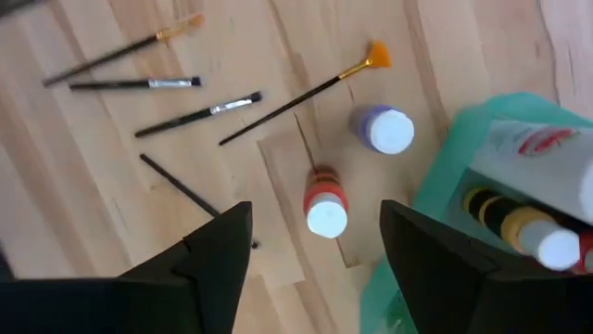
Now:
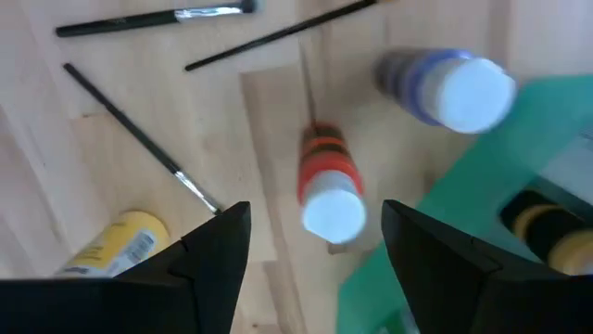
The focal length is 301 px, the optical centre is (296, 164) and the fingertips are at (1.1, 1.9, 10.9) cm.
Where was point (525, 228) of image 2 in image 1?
[484, 215]
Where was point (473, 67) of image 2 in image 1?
[385, 115]
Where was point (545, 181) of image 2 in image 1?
[489, 179]
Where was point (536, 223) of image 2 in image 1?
[489, 209]
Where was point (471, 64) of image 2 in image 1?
[384, 114]
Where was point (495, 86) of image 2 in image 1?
[402, 124]
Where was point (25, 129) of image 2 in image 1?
[114, 204]
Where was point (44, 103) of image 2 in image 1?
[127, 184]
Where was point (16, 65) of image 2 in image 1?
[109, 161]
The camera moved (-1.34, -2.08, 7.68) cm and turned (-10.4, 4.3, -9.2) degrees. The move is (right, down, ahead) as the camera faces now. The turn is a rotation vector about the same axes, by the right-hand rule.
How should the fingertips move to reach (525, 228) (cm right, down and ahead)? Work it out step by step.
In image 1: (484, 215)
Lens distortion: small
With the camera's turn undone = (484, 215) rotated by (10.4, -4.3, 9.2) degrees = (445, 185)
Disparity in x = 445 − 525 = -80 px
Pixels from centre = 445 − 296 = 149 px
Depth = (focal length × move right − pixels from centre × move ahead) ÷ disparity = (301 × (-1.34) − 149 × 7.68) ÷ (-80) = (-403.34 − 1144.32) ÷ (-80) = -1547.66 ÷ (-80) = 19.3 cm
Right of the camera ≈ 15.0 cm
Down from the camera ≈ 4.1 cm
From the fingertips = (right, down, depth) − fingertips = (15.0, 4.1, 19.3) − (1.1, 1.9, 10.9) = (13.9, 2.2, 8.4) cm
Is that point where the fingertips would close? no
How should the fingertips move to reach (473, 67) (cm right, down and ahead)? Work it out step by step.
In image 1: (385, 115)
Lens distortion: small
With the camera's turn undone = (385, 115) rotated by (10.4, -4.3, 9.2) degrees = (375, 72)
Disparity in x = 375 − 473 = -98 px
Pixels from centre = 375 − 296 = 79 px
Depth = (focal length × move right − pixels from centre × move ahead) ÷ disparity = (301 × (-1.34) − 79 × 7.68) ÷ (-98) = (-403.34 − 606.72) ÷ (-98) = -1010.06 ÷ (-98) = 10.3 cm
Right of the camera = (x − centre x) × depth ÷ focal length = (473 − 296) × 10.3 ÷ 301 = 6.1 cm
Down from the camera = (y − centre y) × depth ÷ focal length = (67 − 164) × 10.3 ÷ 301 = -3.3 cm
From the fingertips = (right, down, depth) − fingertips = (6.1, -3.3, 10.3) − (1.1, 1.9, 10.9) = (5.0, -5.2, -0.6) cm
Is that point where the fingertips would close? no
